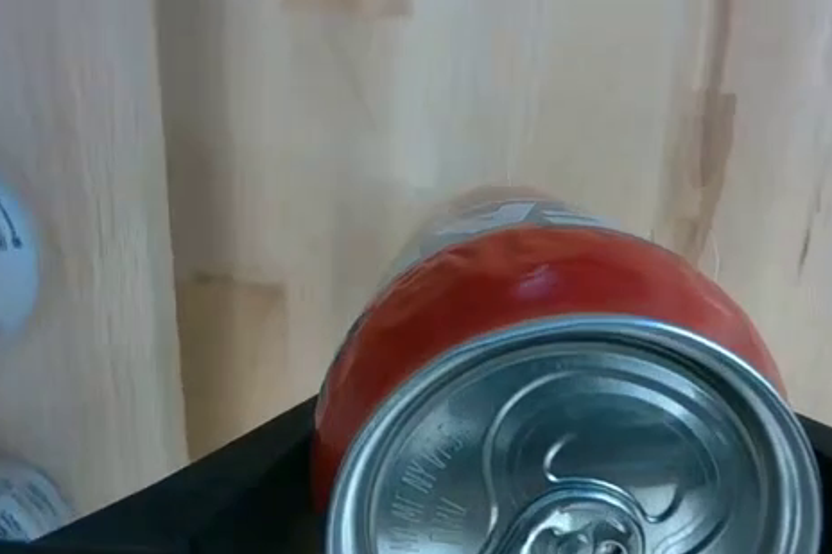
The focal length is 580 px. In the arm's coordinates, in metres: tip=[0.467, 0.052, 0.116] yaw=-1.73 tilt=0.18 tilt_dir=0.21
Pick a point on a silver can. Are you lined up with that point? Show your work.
Silver can: at (576, 504)
Spot straight below the gripper: (539, 422)
Error right in the image: about 0.004 m
Error up in the image: about 0.003 m
Image right, in the arm's axes = (cos(yaw), sin(yaw)) = (cos(-1.73), sin(-1.73)) = (-0.159, -0.987)
Image up, in the arm's axes = (-sin(yaw), cos(yaw)) = (0.987, -0.159)
Move = error right * image right + error up * image up = 0.004 * (-0.159, -0.987) + 0.003 * (0.987, -0.159) = (0.002, -0.004) m
Target = tip + move = (0.467, 0.052) + (0.002, -0.004) = (0.469, 0.048) m
Distance to move = sqrt(0.002^2 + (-0.004)^2) = 0.004 m
Lined up (within 0.02 m)? 0.004 < 0.02, so yes
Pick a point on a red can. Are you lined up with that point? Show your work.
Red can: at (517, 260)
Spot straight below the gripper: (539, 422)
Error right in the image: about -0.004 m
Error up in the image: about 0.032 m
Image right, in the arm's axes = (cos(yaw), sin(yaw)) = (cos(-1.73), sin(-1.73)) = (-0.159, -0.987)
Image up, in the arm's axes = (-sin(yaw), cos(yaw)) = (0.987, -0.159)
Move = error right * image right + error up * image up = -0.004 * (-0.159, -0.987) + 0.032 * (0.987, -0.159) = (0.032, -0.001) m
Target = tip + move = (0.467, 0.052) + (0.032, -0.001) = (0.499, 0.051) m
Distance to move = sqrt(0.032^2 + (-0.001)^2) = 0.032 m
Lined up (within 0.02 m)? 0.032 >= 0.02, so no
